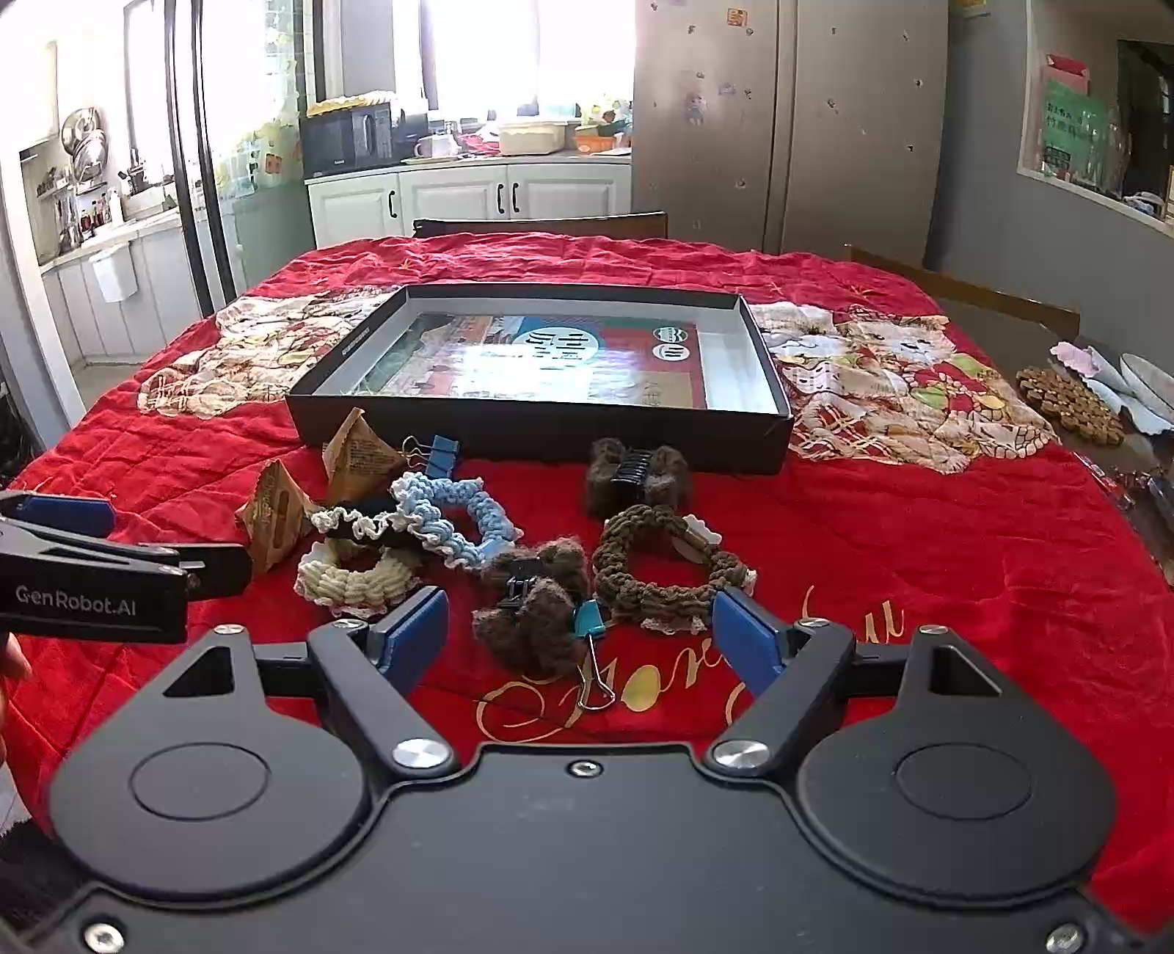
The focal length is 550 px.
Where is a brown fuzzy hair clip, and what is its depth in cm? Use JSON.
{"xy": [621, 475], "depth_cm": 28.3}
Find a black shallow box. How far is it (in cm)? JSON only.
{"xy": [743, 439], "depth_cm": 30.7}
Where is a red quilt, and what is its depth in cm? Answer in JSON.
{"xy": [1017, 555], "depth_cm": 25.2}
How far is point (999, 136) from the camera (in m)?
0.92
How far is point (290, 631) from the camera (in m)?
0.22
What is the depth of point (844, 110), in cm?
116.8
